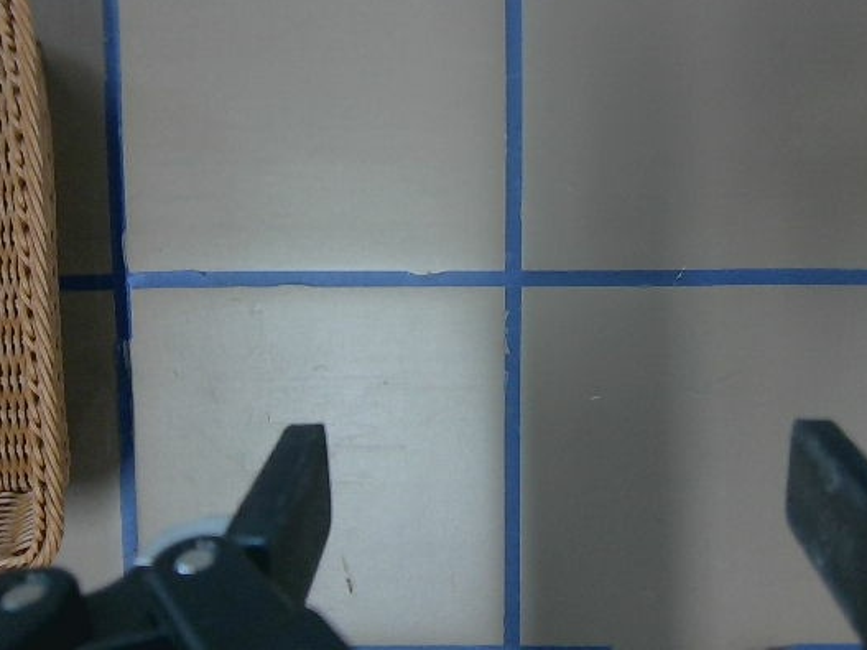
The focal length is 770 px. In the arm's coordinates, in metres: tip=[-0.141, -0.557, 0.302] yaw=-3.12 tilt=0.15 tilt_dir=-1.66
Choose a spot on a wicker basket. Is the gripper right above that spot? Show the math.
Wicker basket: at (15, 436)
Spot straight below the gripper: (525, 287)
Error right in the picture ≈ -0.311 m
Error up in the picture ≈ -0.086 m
Picture right, in the arm's axes = (cos(yaw), sin(yaw)) = (cos(-3.12), sin(-3.12)) = (-1.000, -0.022)
Picture up, in the arm's axes = (-sin(yaw), cos(yaw)) = (0.022, -1.000)
Move = error right × picture right + error up × picture up = -0.311 × (-1.000, -0.022) + (-0.086) × (0.022, -1.000) = (0.309, 0.093) m
Target = tip + move = (-0.141, -0.557) + (0.309, 0.093) = (0.168, -0.464) m
Length of the move = √(0.309² + 0.093²) = 0.323 m
Lined up (within 0.02 m)? 0.323 ≥ 0.02, so no
